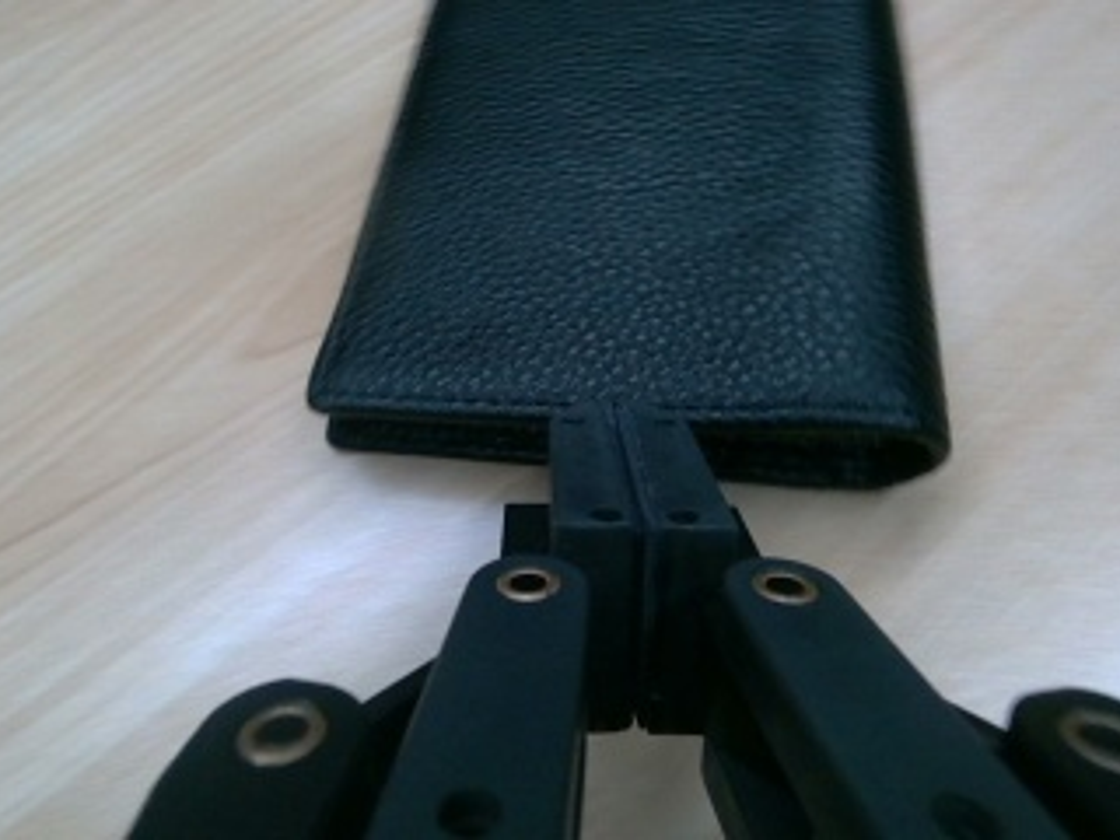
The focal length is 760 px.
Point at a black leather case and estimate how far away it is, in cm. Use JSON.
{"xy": [638, 243], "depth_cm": 11.5}
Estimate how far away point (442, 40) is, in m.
0.165
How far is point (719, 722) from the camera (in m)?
0.074
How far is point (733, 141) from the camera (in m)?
0.127
